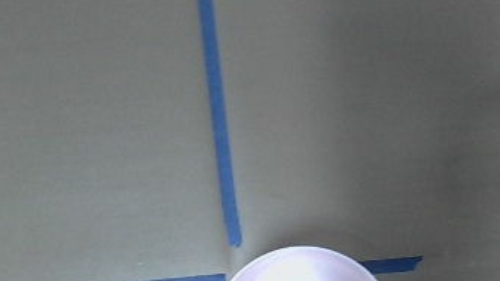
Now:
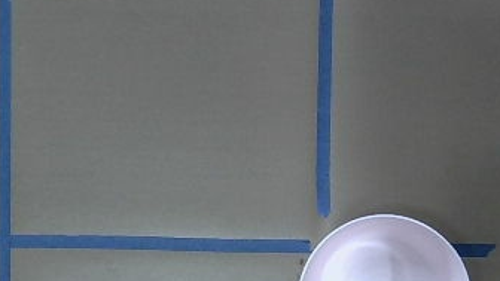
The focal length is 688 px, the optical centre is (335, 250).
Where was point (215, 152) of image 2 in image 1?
[110, 191]
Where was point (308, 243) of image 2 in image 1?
[223, 276]
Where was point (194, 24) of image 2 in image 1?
[66, 55]
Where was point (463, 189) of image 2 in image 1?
[381, 201]
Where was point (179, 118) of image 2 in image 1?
[66, 159]
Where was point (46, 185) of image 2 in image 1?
out of view
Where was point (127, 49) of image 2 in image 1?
out of view
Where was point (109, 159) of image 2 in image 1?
out of view
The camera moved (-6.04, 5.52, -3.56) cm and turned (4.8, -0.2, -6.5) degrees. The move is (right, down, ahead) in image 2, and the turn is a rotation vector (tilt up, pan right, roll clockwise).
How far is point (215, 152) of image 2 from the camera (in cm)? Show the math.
In image 1: (110, 191)
Lens distortion: small
With the camera's turn undone = (110, 191) rotated by (-4.8, 0.2, 6.5) degrees = (119, 224)
Disparity in x = 119 - 215 = -96 px
Pixels from centre = 119 - 335 = -216 px
Depth = (focal length * move right - pixels from centre * move ahead) / disparity = (688 * (-6.04) - (-216) * (-3.56)) / (-96) = (-4155.52 - 768.96) / (-96) = -4924.48 / (-96) = 51.3 cm
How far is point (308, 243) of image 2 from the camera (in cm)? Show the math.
In image 1: (223, 276)
Lens distortion: small
With the camera's turn undone = (223, 276) rotated by (-4.8, 0.2, 6.5) degrees = (219, 321)
Disparity in x = 219 - 308 = -89 px
Pixels from centre = 219 - 335 = -116 px
Depth = (focal length * move right - pixels from centre * move ahead) / disparity = (688 * (-6.04) - (-116) * (-3.56)) / (-89) = (-4155.52 - 412.96) / (-89) = -4568.48 / (-89) = 51.3 cm
